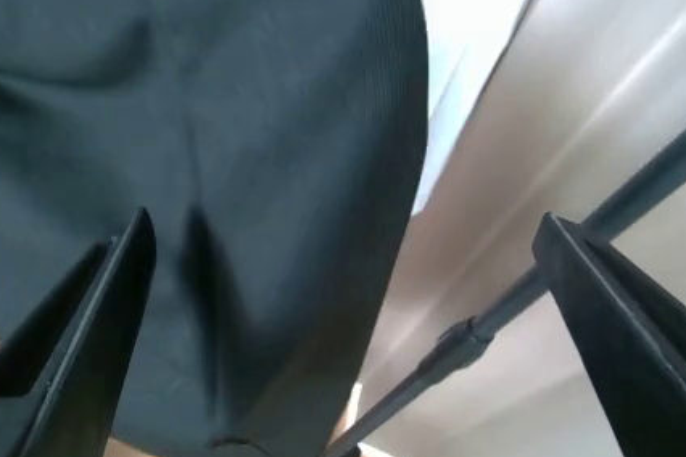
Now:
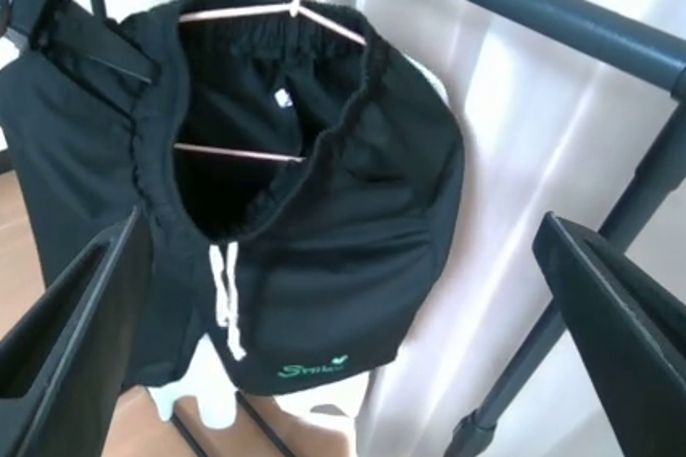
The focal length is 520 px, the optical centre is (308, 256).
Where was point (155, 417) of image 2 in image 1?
hidden
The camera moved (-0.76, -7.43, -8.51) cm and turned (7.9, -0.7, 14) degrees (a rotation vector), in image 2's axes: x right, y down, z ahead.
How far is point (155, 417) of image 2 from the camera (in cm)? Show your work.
Match in image 1: hidden, so can't triangulate
Depth ≈ 129.6 cm
